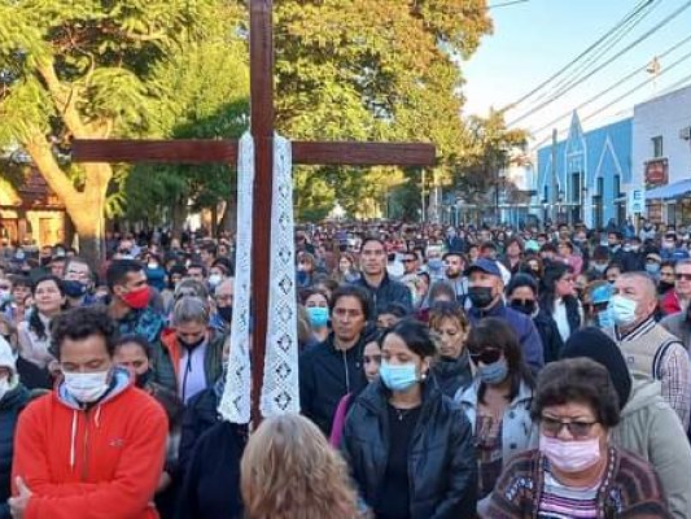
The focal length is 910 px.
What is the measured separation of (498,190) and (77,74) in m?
29.4

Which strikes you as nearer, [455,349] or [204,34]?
[455,349]

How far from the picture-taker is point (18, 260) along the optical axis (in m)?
16.6

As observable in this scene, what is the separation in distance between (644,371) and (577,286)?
4.56m

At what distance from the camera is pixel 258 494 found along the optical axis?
2600mm

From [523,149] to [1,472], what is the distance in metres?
39.1

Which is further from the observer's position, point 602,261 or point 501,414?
point 602,261

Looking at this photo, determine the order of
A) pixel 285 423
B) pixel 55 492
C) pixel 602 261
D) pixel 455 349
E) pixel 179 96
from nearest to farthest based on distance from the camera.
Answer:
pixel 285 423 < pixel 55 492 < pixel 455 349 < pixel 602 261 < pixel 179 96

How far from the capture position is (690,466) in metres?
3.45

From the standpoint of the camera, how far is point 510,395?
431 centimetres

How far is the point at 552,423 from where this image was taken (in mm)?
3014

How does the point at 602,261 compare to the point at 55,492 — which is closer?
the point at 55,492

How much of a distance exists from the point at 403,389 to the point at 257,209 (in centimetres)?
101

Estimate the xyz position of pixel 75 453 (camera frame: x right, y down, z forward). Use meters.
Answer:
(-1.02, 0.74, 3.45)

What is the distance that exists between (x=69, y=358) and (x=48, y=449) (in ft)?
1.16

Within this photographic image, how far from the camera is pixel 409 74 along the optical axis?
84.0 ft

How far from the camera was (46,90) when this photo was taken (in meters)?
15.7

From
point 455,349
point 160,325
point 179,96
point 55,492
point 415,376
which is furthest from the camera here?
point 179,96

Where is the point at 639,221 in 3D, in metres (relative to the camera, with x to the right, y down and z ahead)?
(9.37, -1.22, 29.05)

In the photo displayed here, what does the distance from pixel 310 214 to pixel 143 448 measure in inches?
1981

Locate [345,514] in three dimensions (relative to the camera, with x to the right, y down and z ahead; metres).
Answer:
(0.00, 0.74, 2.63)

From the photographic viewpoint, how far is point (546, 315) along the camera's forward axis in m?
7.62

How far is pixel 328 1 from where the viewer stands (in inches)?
993
